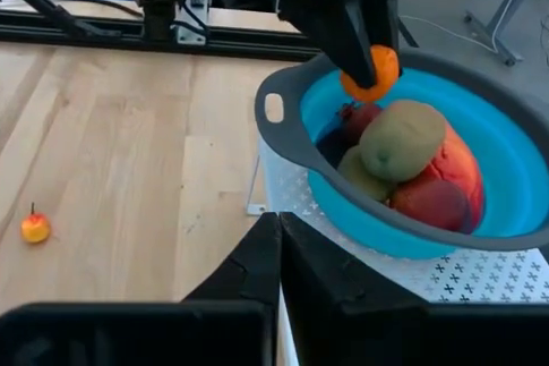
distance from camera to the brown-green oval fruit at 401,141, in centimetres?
Approx. 23 centimetres.

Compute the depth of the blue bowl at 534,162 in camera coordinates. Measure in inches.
Approx. 10 inches.

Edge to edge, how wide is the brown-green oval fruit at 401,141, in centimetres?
Approx. 6 centimetres.

